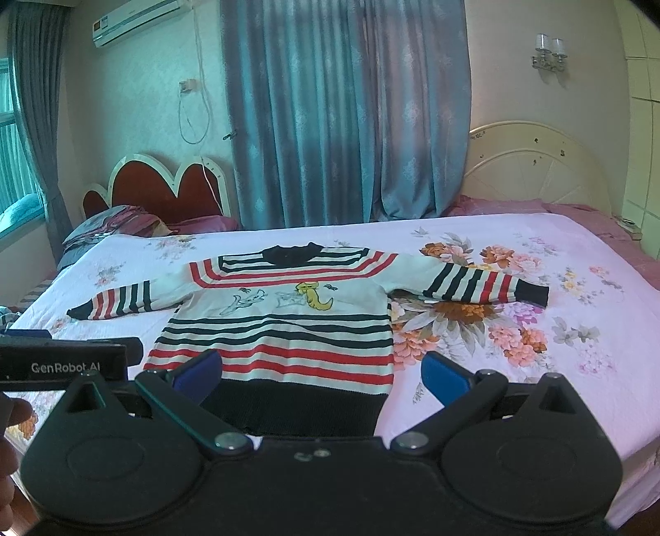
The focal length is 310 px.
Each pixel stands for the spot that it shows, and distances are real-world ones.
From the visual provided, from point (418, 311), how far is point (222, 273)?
18.32 inches

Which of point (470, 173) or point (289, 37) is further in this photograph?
point (470, 173)

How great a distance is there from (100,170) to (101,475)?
2716mm

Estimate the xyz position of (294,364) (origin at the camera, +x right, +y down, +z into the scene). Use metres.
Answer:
(-0.044, 0.124, 0.447)

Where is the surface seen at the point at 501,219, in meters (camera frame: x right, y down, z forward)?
(0.565, -0.195, 0.848)

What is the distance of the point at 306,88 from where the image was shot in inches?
61.29

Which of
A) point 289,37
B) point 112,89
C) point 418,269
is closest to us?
point 418,269

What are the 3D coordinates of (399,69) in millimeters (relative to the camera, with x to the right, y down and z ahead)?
(440, -1235, 1439)

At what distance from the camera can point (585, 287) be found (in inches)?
20.07

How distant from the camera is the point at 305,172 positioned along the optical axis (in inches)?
70.76

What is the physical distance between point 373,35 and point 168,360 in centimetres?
187.4

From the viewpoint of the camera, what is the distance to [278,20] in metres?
1.348

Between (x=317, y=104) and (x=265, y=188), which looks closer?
(x=317, y=104)

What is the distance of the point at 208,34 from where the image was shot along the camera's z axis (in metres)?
1.440

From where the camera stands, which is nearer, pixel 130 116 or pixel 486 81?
pixel 486 81

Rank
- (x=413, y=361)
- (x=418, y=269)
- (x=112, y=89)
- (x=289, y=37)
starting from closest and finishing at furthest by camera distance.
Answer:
(x=413, y=361) < (x=418, y=269) < (x=289, y=37) < (x=112, y=89)

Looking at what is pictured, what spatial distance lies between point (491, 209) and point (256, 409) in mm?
1851

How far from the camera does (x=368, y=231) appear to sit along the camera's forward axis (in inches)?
34.64

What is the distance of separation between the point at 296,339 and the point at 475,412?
1.426ft

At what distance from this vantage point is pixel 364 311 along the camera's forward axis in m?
0.550

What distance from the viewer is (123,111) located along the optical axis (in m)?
1.683

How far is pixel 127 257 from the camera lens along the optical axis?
856 mm

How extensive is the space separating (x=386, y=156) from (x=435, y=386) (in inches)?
70.33
